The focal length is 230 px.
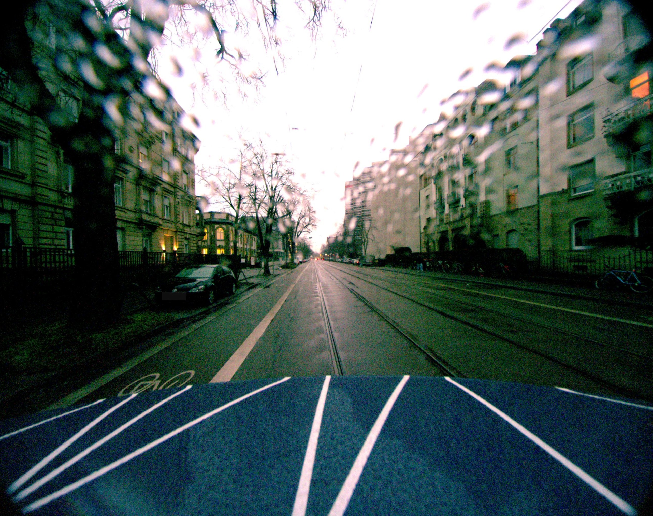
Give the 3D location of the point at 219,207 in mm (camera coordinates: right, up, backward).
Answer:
(-6793, 3156, -14717)

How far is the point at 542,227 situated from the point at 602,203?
3.51 m

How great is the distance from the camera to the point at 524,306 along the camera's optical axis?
7.38 meters

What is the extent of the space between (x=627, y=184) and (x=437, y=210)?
66.4 feet

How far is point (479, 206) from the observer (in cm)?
2355

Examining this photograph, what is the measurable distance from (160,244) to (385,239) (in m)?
54.0

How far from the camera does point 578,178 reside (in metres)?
15.3

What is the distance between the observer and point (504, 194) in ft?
68.8

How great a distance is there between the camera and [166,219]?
2334 cm

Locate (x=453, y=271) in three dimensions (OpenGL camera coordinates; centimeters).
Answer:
(1034, -115, -1883)

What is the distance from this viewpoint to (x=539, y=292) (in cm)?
935

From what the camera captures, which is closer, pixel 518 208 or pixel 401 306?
pixel 401 306

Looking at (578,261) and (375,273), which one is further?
(375,273)

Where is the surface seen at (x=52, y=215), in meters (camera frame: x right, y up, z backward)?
(-15.26, 2.36, -13.05)

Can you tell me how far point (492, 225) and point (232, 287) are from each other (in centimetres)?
2390

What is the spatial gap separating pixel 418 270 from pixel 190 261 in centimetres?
1960

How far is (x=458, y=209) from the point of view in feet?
93.4

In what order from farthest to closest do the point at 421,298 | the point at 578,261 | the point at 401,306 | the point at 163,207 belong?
the point at 163,207
the point at 578,261
the point at 421,298
the point at 401,306

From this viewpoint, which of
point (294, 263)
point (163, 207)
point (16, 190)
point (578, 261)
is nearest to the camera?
point (16, 190)

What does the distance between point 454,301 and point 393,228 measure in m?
45.5

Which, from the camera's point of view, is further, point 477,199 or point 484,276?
point 477,199

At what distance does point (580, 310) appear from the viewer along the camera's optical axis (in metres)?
6.76

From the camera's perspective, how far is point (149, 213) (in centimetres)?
2095
